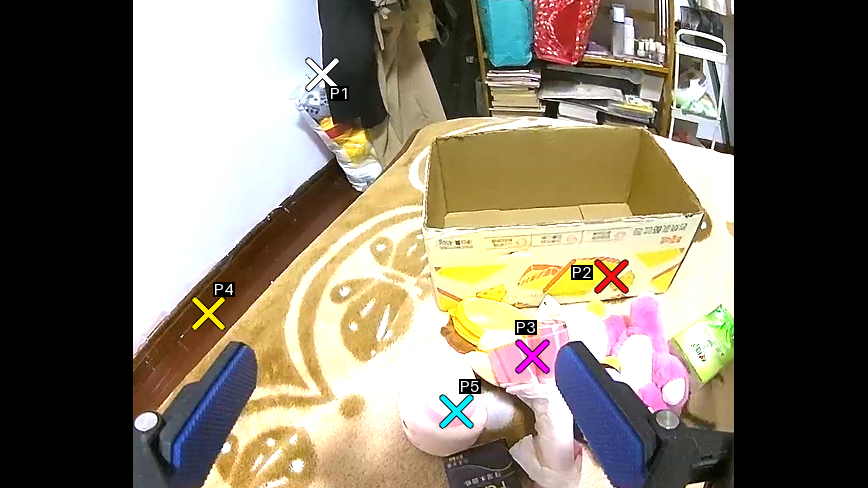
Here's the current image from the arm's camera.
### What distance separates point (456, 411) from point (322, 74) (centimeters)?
131.9cm or so.

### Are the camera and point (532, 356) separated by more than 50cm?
No

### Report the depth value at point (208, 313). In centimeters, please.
99.2cm, roughly.

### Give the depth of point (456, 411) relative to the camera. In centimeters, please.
Point (456, 411) sits about 21.3cm away.

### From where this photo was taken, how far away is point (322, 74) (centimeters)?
Roughly 119.9cm.

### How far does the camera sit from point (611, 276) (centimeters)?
Looks like 29.2cm.

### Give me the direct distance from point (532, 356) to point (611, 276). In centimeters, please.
Just about 14.0cm.

